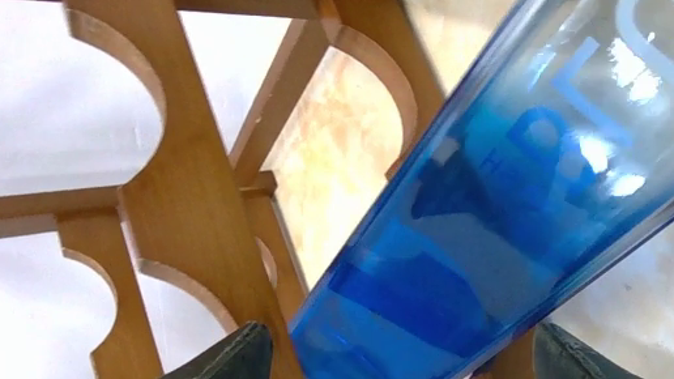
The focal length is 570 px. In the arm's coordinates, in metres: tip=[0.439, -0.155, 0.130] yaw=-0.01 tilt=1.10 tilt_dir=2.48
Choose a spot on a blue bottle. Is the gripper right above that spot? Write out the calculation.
Blue bottle: at (662, 58)
Going straight down, the gripper lands at: (502, 312)
Error right in the picture ≈ 0.038 m
Error up in the picture ≈ 0.070 m
Picture right, in the arm's axes = (cos(yaw), sin(yaw)) = (cos(-0.01), sin(-0.01)) = (1.000, -0.010)
Picture up, in the arm's axes = (-sin(yaw), cos(yaw)) = (0.010, 1.000)
Move = error right * picture right + error up * picture up = 0.038 * (1.000, -0.010) + 0.070 * (0.010, 1.000) = (0.039, 0.070) m
New position = tip + move = (0.439, -0.155) + (0.039, 0.070) = (0.478, -0.085) m
Distance to move = sqrt(0.039^2 + 0.070^2) = 0.080 m
Lined up (within 0.02 m)? 0.080 >= 0.02, so no
